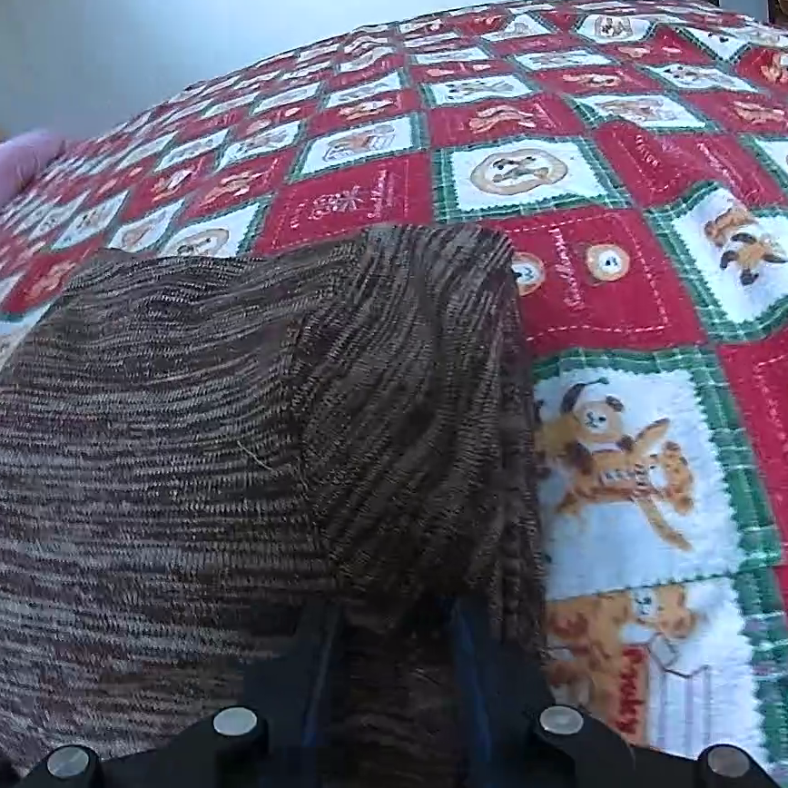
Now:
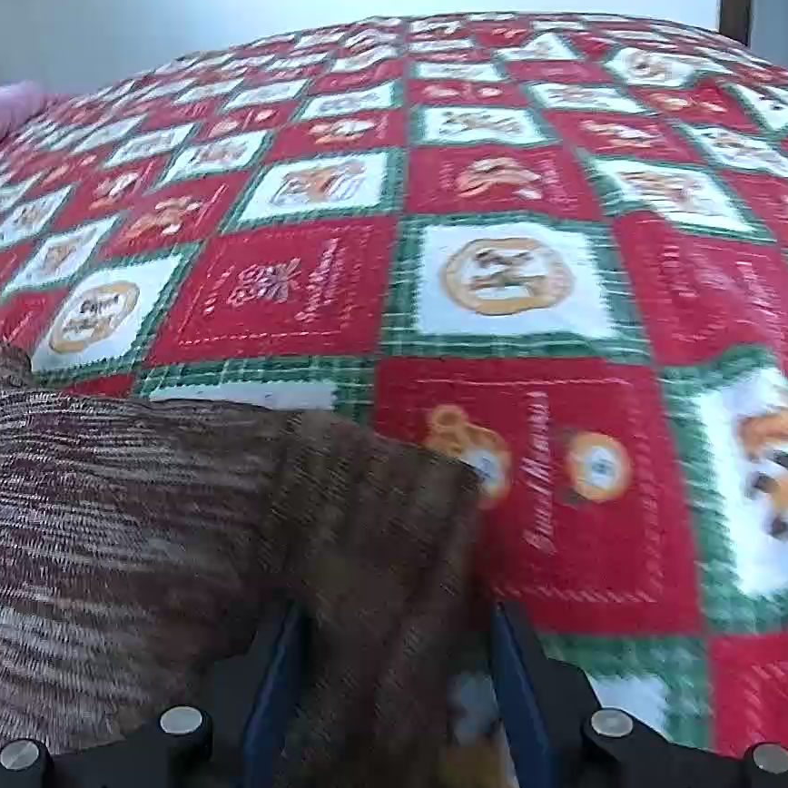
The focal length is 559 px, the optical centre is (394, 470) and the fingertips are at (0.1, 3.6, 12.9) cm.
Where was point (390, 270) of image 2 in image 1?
[432, 180]
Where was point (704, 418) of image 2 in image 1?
[680, 231]
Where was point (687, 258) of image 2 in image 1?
[653, 142]
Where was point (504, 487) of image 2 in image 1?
[542, 280]
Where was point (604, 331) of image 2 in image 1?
[597, 192]
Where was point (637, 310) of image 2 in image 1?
[619, 179]
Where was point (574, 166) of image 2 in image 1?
[559, 103]
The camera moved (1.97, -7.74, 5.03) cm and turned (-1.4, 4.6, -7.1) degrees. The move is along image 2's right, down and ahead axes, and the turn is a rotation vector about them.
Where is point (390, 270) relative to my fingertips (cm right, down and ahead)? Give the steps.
In image 1: (432, 180)
Lens distortion: too large to triangulate
Estimated depth: about 21.7 cm
Right of the camera: about -0.2 cm
Down from the camera: about -8.1 cm
Offset = (right, down, depth) - fingertips = (-0.2, -8.1, 21.7) - (0.1, 3.6, 12.9) = (-0.3, -11.7, 8.8) cm
Between the fingers? no
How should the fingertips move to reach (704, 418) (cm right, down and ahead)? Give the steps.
In image 1: (680, 231)
Lens distortion: too large to triangulate
Estimated depth: about 16.0 cm
Right of the camera: about 10.0 cm
Down from the camera: about -1.7 cm
Offset = (right, down, depth) - fingertips = (10.0, -1.7, 16.0) - (0.1, 3.6, 12.9) = (9.9, -5.3, 3.1) cm
Between the fingers? no
